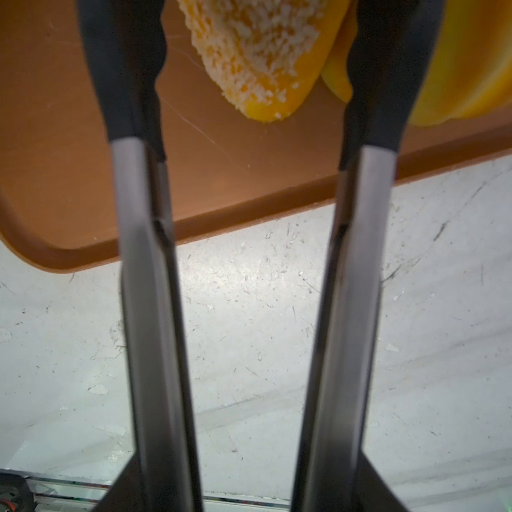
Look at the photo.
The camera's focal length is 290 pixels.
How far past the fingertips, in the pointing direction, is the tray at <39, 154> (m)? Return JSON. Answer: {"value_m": 0.106}
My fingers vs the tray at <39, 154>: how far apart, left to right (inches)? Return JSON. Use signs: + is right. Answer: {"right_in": -4.4}
